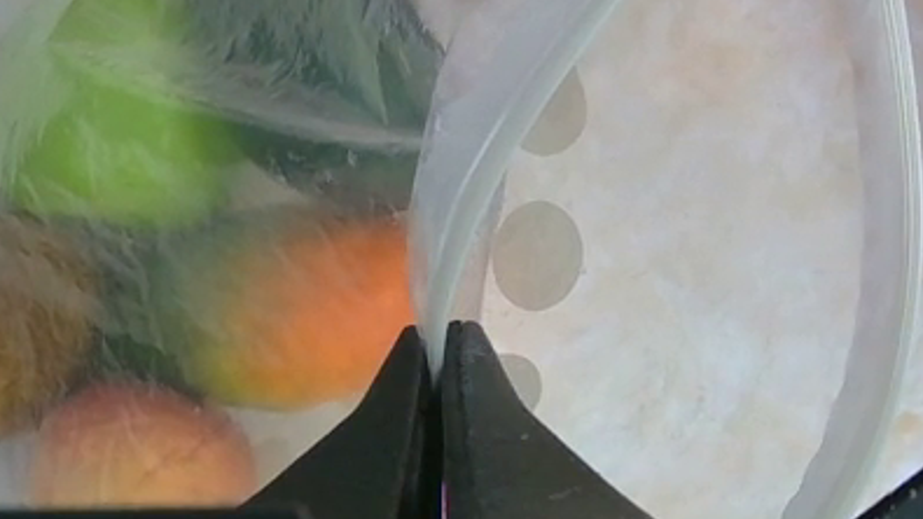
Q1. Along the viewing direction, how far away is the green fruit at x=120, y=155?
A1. Approximately 27.3 centimetres.

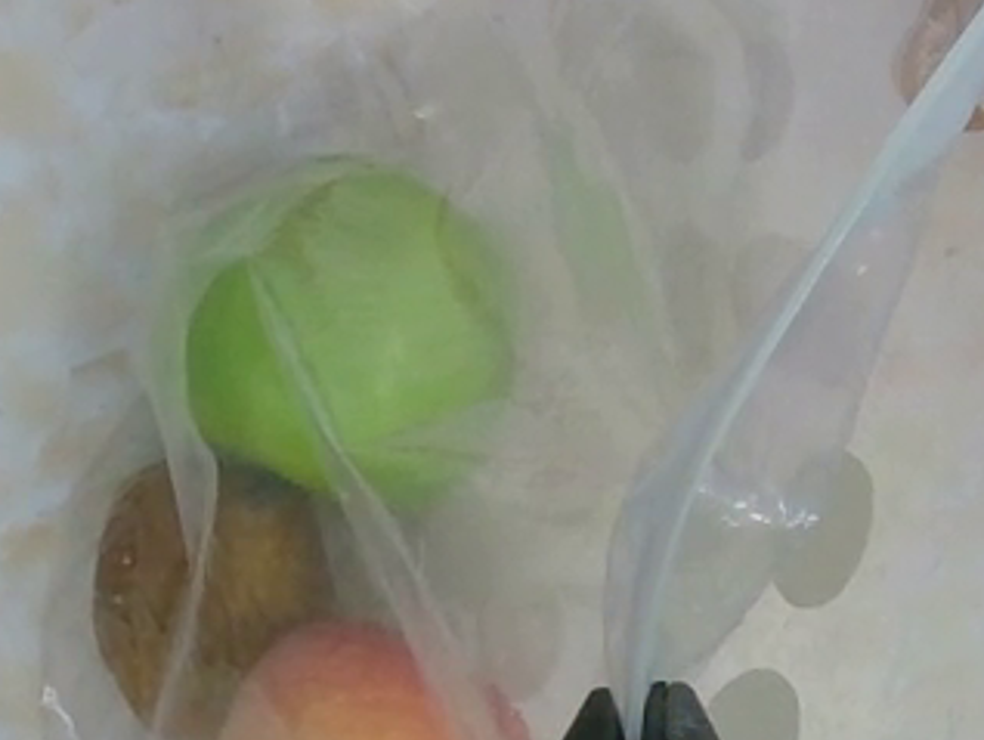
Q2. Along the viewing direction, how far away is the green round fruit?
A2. Approximately 30.1 centimetres.

